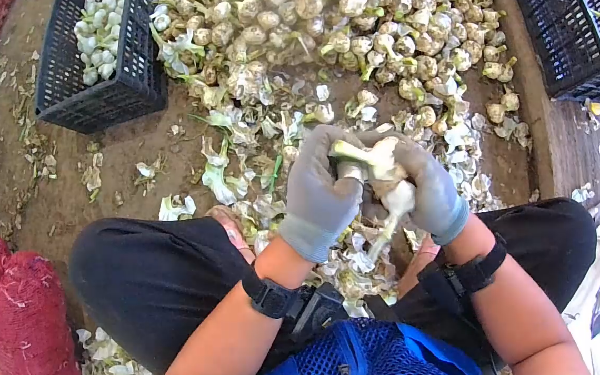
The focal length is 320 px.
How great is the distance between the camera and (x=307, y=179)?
0.297 meters

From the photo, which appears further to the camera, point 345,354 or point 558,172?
point 558,172

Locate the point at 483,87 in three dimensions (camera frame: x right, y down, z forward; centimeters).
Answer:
(48.8, -27.1, 73.8)

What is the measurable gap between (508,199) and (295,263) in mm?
689

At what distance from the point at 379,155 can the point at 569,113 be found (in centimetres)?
73.7

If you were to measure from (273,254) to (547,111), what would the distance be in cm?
76.0

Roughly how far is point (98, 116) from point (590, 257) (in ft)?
3.409

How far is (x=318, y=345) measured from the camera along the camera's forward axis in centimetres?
33.9

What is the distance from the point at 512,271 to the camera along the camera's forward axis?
0.945ft

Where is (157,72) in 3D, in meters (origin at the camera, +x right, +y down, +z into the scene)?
(-0.370, -0.290, 0.738)

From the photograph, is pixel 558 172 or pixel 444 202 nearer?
pixel 444 202

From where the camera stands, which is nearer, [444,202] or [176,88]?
[444,202]

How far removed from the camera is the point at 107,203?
761mm

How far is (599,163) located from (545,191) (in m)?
0.242

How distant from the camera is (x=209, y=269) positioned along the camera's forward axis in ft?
1.351

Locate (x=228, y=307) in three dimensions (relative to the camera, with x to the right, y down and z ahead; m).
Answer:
(-0.073, 0.119, 0.303)

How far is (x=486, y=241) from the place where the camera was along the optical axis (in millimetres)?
304

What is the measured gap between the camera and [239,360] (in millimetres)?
303

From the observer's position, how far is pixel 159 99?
73.0 cm

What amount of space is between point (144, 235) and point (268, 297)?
0.167 m

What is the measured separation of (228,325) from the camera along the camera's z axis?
0.298 meters
